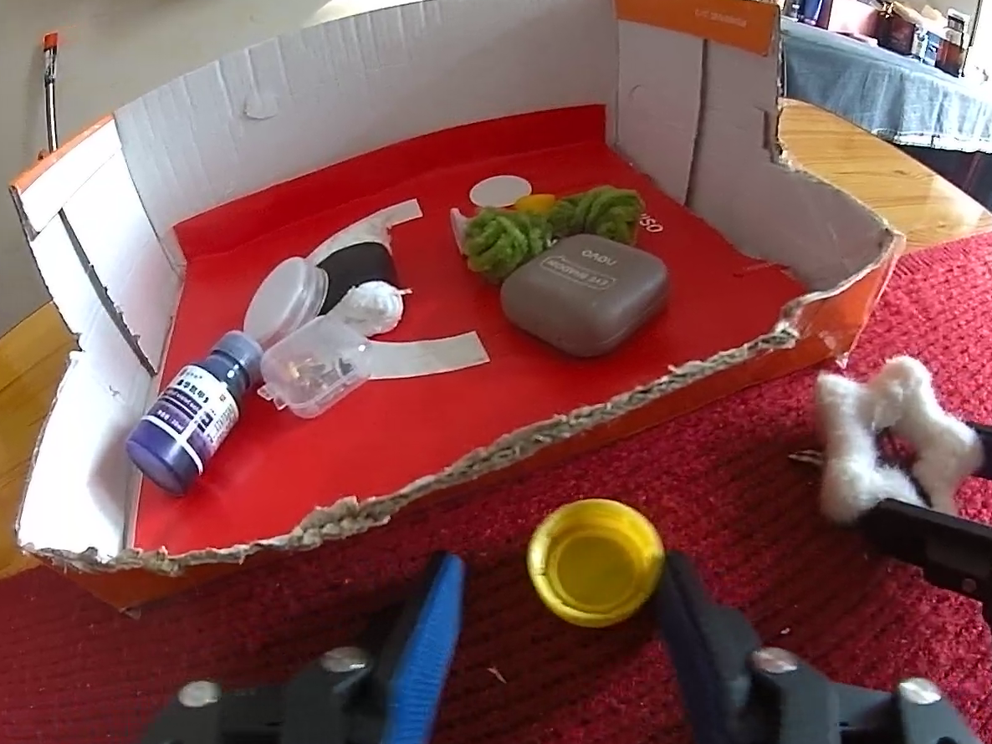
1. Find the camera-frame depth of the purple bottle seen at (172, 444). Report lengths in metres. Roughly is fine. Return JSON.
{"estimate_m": 0.12}
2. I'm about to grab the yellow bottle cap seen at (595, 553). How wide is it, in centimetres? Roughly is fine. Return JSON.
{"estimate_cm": 3}
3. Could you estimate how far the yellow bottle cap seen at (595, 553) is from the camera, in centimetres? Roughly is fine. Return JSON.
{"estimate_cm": 12}
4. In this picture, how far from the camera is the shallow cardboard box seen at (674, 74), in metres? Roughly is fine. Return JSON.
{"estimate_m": 0.20}
